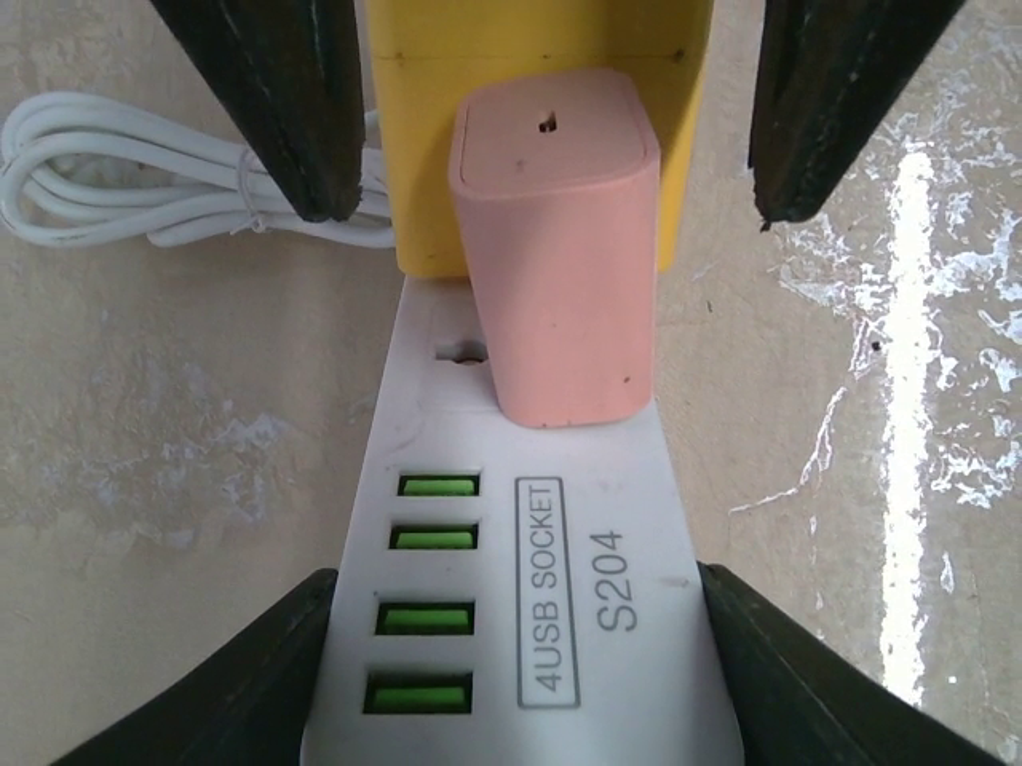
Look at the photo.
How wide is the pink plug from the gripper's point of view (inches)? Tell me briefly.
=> The pink plug has a width of 1.0 in.
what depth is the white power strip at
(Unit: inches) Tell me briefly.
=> Seen from the camera, the white power strip lies at a depth of 3.5 in.
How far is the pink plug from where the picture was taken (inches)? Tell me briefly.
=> The range from the camera to the pink plug is 3.1 in.
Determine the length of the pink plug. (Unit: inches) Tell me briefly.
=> The length of the pink plug is about 2.2 in.
